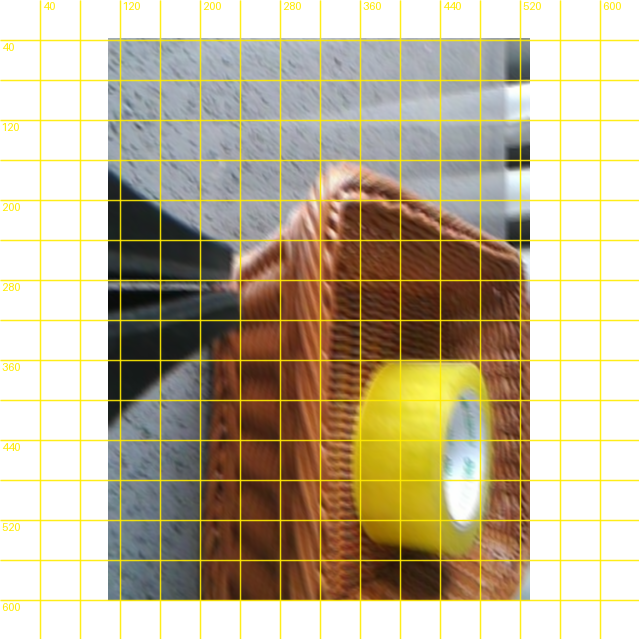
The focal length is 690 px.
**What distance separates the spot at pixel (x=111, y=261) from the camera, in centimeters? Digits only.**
7.7

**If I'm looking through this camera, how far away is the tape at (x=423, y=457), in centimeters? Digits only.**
37.5

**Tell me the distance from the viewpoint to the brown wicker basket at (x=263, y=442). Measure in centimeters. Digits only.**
27.1

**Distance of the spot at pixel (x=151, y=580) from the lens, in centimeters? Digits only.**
27.2

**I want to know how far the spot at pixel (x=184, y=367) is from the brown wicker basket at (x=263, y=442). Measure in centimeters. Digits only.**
4.8

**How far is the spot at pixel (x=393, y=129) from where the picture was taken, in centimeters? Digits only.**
48.0

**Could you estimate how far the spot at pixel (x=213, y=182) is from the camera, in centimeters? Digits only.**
30.7

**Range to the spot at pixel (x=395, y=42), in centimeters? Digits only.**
48.6

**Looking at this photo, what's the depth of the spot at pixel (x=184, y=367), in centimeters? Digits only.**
29.0

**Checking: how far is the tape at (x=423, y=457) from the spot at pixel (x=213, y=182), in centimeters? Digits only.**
18.3

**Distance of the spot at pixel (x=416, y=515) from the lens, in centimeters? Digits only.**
38.3

